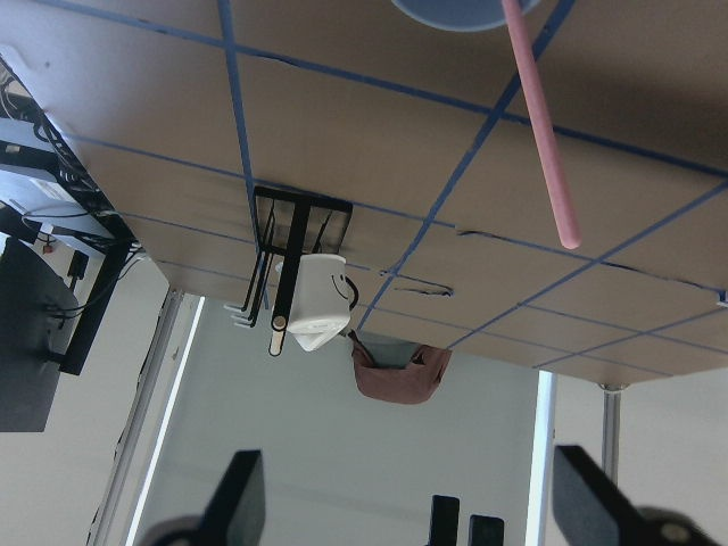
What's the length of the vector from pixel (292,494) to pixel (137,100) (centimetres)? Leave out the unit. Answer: 208
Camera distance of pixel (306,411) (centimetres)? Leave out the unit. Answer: 240
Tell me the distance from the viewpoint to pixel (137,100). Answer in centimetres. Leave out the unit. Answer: 55
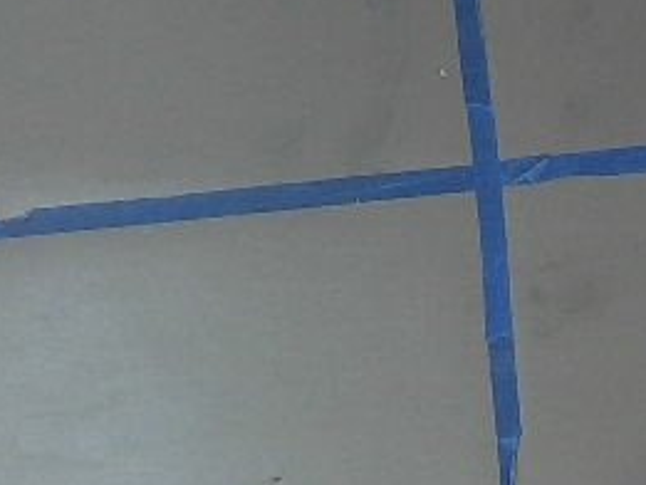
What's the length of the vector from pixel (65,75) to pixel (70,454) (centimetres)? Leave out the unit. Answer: 15
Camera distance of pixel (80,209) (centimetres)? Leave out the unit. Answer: 46
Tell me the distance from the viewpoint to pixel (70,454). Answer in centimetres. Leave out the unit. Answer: 46
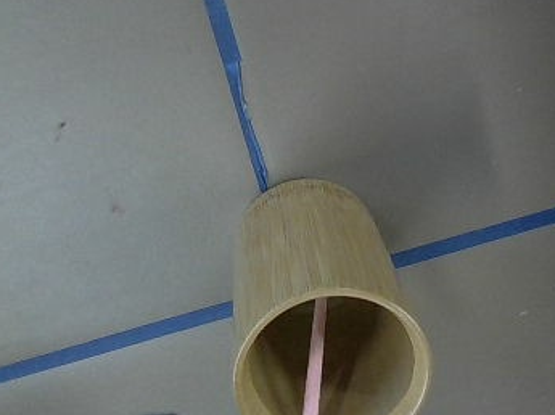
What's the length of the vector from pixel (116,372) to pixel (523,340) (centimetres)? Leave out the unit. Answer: 24
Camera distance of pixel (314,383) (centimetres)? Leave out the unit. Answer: 33
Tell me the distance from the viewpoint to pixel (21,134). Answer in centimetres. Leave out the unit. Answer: 39
